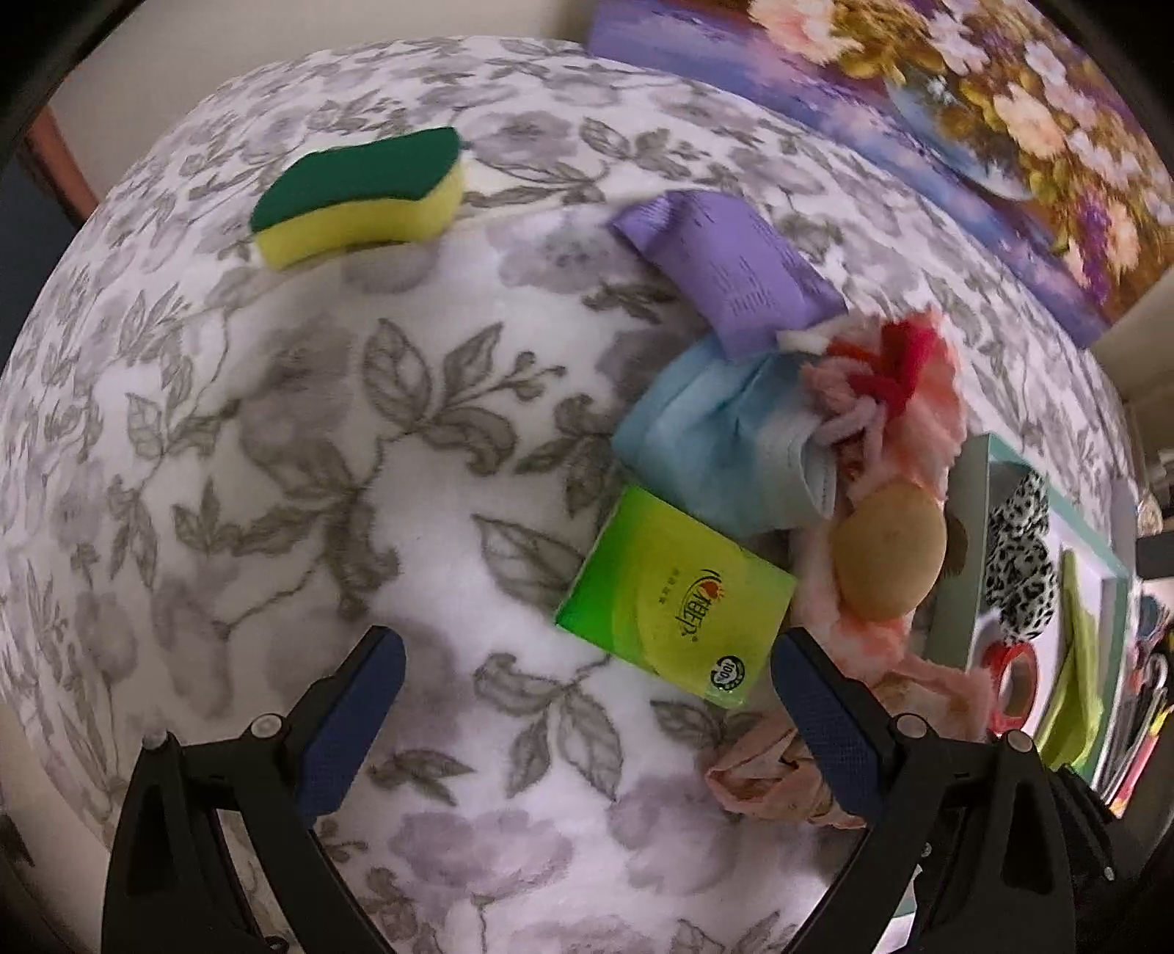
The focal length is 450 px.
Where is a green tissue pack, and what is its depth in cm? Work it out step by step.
Pixel: (666, 594)
Endpoints: (644, 668), (718, 533)
Apparent size = √((718 − 644)² + (668 − 533)²) = 154 px
Actual size ≈ 4.5 cm
Depth = focal length × actual size ÷ apparent size = 450 × 4.5 ÷ 154 = 13.1 cm
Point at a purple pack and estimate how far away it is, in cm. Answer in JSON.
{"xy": [739, 273], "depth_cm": 13.6}
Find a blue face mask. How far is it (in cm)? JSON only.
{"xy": [719, 435], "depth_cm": 13.9}
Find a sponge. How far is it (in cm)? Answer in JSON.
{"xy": [401, 187], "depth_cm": 13.6}
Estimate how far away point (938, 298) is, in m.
0.189
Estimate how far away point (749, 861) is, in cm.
12.9
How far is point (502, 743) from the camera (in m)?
0.133
